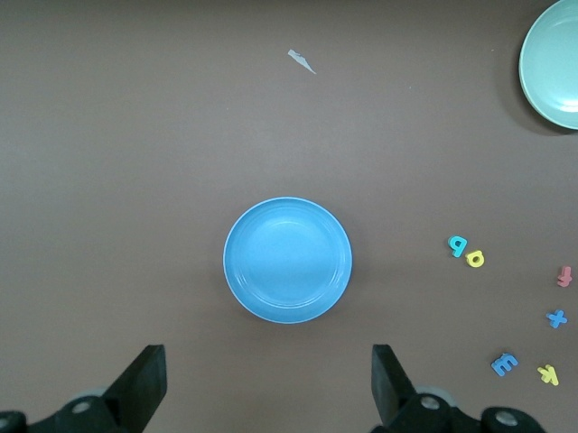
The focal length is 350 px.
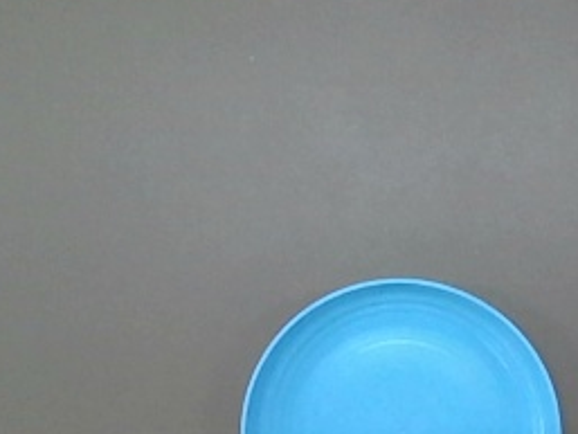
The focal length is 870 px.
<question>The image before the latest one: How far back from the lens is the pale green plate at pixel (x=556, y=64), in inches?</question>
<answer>20.9</answer>
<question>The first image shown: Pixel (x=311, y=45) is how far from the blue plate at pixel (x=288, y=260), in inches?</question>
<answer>13.3</answer>
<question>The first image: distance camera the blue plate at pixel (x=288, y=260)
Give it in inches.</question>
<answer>21.9</answer>
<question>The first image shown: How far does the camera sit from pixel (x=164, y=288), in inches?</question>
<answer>22.4</answer>
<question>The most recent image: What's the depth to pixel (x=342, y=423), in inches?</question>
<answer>21.5</answer>
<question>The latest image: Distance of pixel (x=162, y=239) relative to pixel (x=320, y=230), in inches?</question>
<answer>4.0</answer>
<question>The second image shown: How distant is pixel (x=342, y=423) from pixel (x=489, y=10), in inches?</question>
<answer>10.9</answer>
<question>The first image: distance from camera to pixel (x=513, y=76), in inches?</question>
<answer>21.1</answer>
